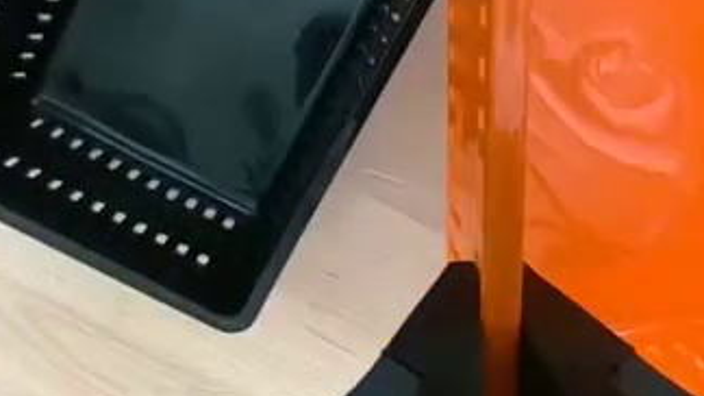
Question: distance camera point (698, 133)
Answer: 19.2 centimetres.

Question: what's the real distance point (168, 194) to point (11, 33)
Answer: 6.9 centimetres.

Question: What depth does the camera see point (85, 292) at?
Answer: 28.9 centimetres.

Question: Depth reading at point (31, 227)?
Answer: 21.1 centimetres.

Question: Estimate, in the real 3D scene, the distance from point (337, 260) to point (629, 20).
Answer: 14.0 centimetres.

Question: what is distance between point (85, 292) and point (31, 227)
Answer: 8.4 centimetres.

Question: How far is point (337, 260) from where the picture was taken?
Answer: 27.2 centimetres.

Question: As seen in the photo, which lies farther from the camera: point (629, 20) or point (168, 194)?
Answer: Point (168, 194).

